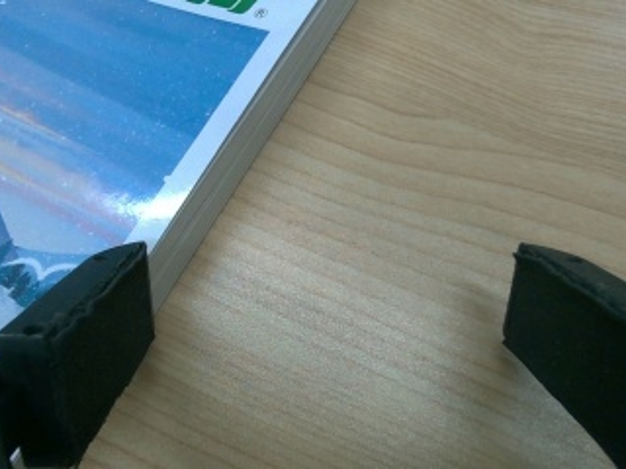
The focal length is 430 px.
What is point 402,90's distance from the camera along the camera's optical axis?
0.14 metres

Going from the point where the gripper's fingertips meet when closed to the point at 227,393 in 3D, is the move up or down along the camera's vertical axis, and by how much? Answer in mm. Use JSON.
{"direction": "down", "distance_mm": 30}

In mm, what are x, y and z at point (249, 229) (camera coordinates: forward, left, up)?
(119, 18, 1)

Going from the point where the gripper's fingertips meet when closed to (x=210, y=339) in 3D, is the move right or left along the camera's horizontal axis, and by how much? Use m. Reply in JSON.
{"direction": "left", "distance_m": 0.029}

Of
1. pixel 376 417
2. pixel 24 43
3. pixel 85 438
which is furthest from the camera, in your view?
pixel 24 43

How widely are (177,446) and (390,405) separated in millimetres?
51

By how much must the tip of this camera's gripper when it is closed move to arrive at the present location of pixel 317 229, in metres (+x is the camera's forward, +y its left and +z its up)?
(0.007, 0.001, 0.010)

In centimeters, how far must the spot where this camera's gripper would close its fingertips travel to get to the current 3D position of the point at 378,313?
1.8

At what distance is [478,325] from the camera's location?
0.357 feet

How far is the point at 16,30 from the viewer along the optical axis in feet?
0.42

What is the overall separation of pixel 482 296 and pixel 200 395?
0.247ft

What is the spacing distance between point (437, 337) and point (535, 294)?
3.1 centimetres

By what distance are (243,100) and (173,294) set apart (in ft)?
0.18

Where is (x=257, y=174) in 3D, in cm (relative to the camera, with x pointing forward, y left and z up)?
(12.6, 1.7, 1.8)

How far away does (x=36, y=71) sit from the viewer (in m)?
0.12

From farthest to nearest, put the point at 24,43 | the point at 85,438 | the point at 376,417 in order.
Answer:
the point at 24,43 → the point at 376,417 → the point at 85,438

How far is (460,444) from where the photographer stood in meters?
0.10

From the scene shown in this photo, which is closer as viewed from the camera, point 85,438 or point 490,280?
point 85,438

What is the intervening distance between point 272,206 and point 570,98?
0.10 metres

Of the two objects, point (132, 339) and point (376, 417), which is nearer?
point (132, 339)

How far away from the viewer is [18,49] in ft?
0.41

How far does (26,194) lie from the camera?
0.10 meters

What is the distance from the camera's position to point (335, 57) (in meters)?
0.14

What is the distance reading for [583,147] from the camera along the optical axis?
5.13 inches

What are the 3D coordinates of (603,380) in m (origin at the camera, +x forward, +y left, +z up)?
(0.069, -0.046, -0.023)

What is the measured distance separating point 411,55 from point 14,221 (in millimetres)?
129

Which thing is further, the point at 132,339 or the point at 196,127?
the point at 196,127
